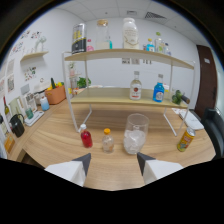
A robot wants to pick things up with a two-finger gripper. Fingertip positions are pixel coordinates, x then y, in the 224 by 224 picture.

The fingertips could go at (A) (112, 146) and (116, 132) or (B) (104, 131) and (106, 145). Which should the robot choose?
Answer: B

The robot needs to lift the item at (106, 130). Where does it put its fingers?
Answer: [[101, 137], [113, 138]]

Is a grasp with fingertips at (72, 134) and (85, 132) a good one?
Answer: No

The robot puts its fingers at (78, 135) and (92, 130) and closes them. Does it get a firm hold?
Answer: Yes

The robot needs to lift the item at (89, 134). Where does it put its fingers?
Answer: [[75, 135], [94, 131]]

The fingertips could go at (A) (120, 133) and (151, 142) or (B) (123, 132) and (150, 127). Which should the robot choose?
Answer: B

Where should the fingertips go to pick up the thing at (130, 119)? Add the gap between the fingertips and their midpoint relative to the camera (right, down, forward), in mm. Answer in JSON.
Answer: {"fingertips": [[123, 125], [151, 130]], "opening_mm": 85, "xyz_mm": [73, 45, 244]}

